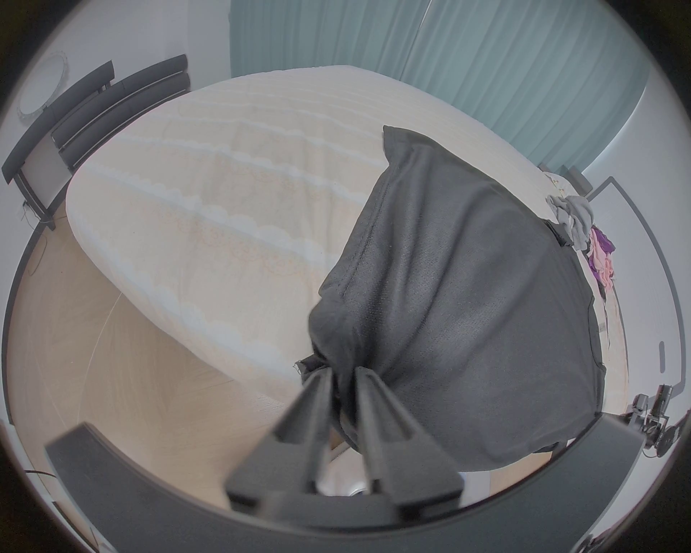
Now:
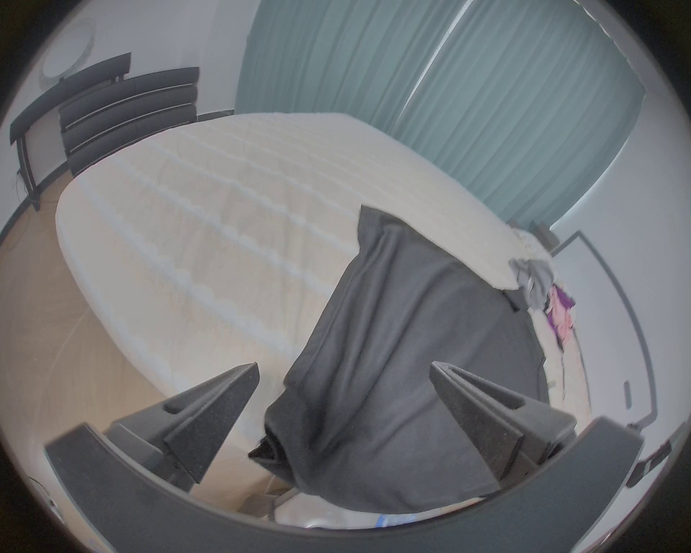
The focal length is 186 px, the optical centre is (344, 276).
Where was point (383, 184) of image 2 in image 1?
[402, 114]
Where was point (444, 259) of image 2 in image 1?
[482, 181]
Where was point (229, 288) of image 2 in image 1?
[244, 203]
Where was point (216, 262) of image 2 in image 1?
[229, 182]
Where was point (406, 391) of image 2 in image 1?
[470, 310]
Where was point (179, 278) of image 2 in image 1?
[188, 204]
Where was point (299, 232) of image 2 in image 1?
[319, 150]
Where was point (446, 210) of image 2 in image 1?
[473, 142]
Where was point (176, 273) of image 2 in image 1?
[185, 200]
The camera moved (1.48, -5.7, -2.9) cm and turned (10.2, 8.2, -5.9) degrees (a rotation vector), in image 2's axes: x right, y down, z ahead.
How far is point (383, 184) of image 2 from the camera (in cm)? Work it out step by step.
In image 1: (402, 114)
Lens distortion: too large to triangulate
Depth ≈ 43.5 cm
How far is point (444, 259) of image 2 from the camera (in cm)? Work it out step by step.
In image 1: (482, 181)
Lens distortion: too large to triangulate
Depth ≈ 32.9 cm
